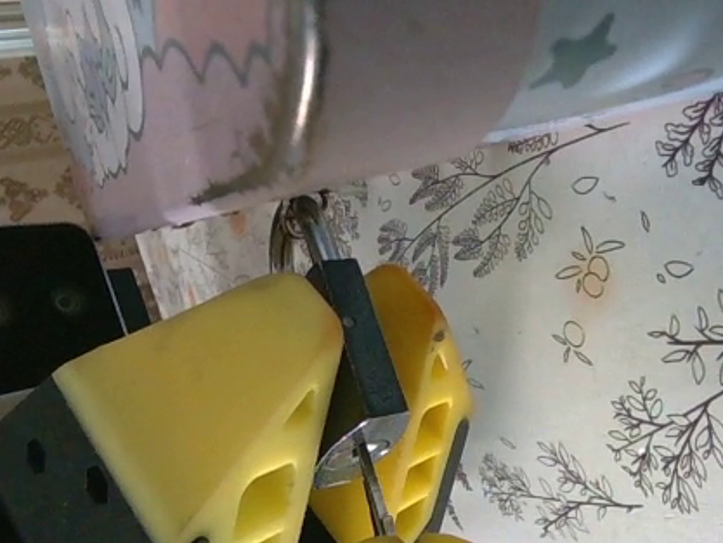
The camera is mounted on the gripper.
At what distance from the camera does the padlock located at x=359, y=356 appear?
10.1 cm.
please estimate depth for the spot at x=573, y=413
13.9 cm.
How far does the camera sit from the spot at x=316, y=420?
10.0 cm.
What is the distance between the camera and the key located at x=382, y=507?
11.5 cm.
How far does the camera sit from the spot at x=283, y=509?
10.1 cm.
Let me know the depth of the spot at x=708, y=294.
10.2 cm.
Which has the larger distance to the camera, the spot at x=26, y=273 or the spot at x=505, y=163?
The spot at x=26, y=273.
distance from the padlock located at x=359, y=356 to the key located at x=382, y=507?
3.2 cm.
